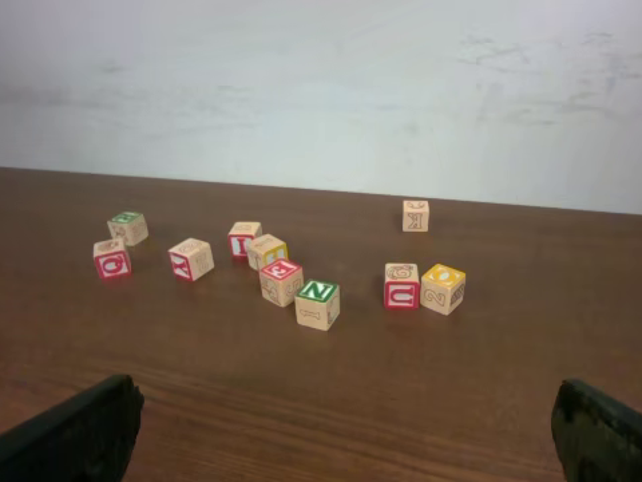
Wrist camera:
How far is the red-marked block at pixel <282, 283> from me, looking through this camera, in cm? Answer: 40cm
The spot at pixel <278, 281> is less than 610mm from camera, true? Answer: yes
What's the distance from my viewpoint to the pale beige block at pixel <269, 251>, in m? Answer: 0.45m
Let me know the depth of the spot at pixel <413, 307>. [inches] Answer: 16in
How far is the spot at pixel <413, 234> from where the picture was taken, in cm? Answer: 52cm
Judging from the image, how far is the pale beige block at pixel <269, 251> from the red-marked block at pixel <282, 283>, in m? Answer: 0.06m
